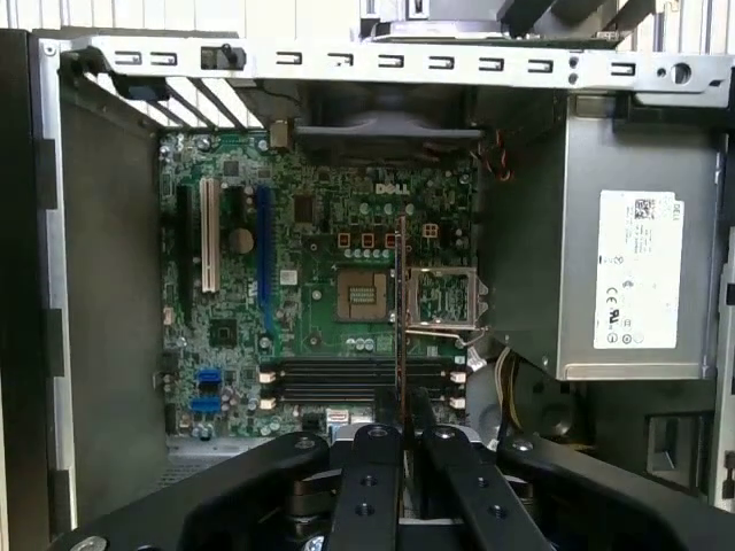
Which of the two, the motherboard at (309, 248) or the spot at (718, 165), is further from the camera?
motherboard at (309, 248)
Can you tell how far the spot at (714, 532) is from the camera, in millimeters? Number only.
74
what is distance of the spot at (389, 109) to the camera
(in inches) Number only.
8
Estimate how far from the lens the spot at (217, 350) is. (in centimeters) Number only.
36
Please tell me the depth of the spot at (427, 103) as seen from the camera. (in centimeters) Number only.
22
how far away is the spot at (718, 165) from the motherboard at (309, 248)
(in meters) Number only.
0.26
